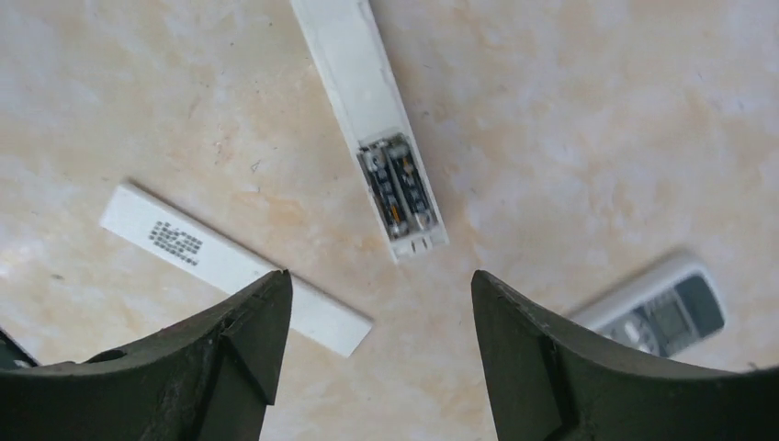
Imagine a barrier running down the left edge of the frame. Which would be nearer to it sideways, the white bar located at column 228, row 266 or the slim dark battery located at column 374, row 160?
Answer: the white bar
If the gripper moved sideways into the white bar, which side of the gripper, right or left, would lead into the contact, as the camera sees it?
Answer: left
